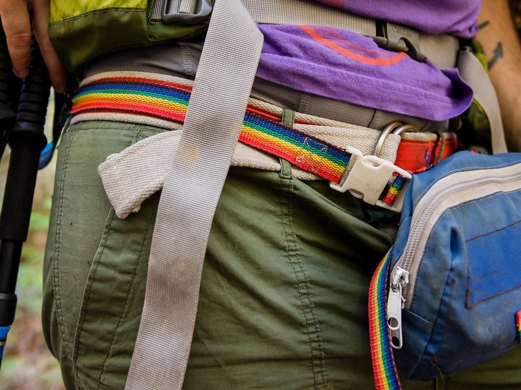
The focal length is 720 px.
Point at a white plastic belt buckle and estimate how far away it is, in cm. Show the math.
Pixel: (371, 179)
Edge pixels: (345, 169), (405, 193)
Span in pixels = √((405 − 345)² + (193 − 169)²) = 65 px
Physical span ≈ 4.7 cm
Depth = focal length × physical span ÷ span in pixels = 720 × 4.7 ÷ 65 = 52.1 cm
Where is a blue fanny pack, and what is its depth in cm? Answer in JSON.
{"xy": [480, 268], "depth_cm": 48.2}
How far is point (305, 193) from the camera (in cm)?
50.3
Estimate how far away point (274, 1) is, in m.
0.528
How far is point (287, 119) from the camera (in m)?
0.507
